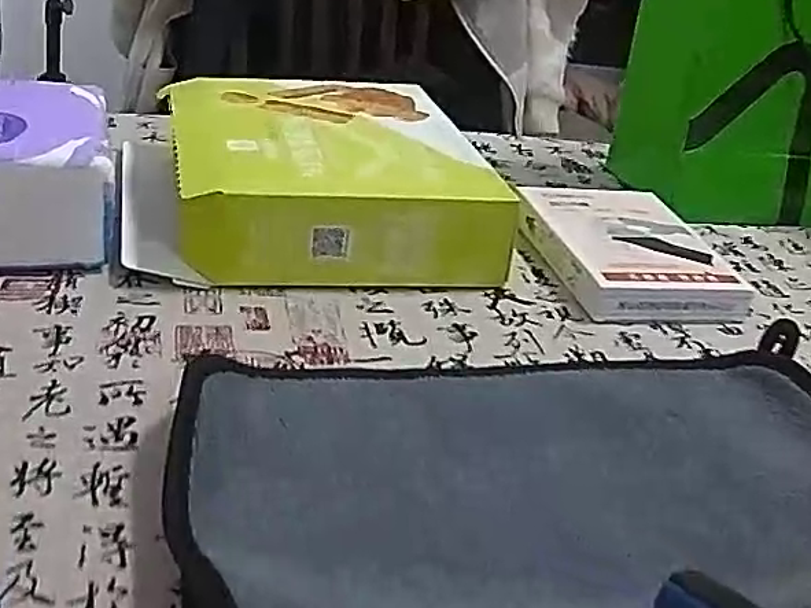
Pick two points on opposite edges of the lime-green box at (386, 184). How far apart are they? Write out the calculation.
Real span ≈ 16.7 cm
Edges: (177, 181), (508, 186)
Span in pixels = √((508 − 177)² + (186 − 181)²) = 331 px
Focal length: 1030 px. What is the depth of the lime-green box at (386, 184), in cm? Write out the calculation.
Distance = focal length × real span ÷ span in pixels = 1030 × 16.7 ÷ 331 = 52.0 cm
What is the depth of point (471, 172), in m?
0.53
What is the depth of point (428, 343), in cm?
47.1
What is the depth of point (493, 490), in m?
0.36
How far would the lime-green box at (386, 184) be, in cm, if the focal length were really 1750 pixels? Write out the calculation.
Distance = focal length × real span ÷ span in pixels = 1750 × 16.7 ÷ 331 = 88.3 cm
